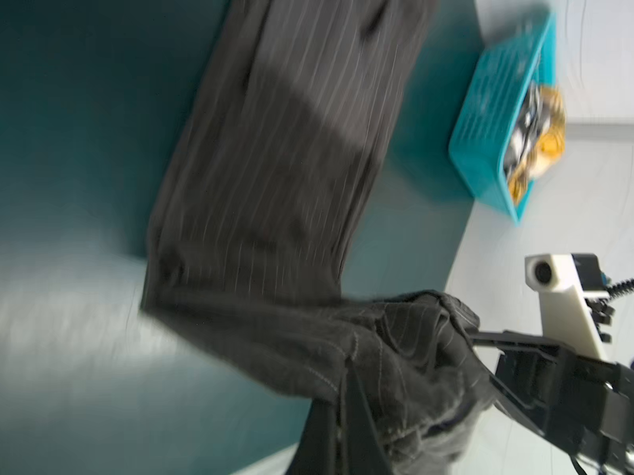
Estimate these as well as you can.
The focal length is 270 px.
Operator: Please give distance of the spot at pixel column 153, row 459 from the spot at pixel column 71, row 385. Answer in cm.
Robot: 10.6 centimetres.
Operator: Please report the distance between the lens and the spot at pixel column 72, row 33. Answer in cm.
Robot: 14.4 centimetres.
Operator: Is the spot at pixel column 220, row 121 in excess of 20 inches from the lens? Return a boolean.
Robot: False
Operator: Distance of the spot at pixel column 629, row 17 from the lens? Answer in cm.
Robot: 35.0 centimetres.
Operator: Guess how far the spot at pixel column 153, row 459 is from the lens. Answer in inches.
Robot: 9.6 inches.
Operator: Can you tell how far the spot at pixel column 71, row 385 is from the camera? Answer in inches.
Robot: 7.4 inches.
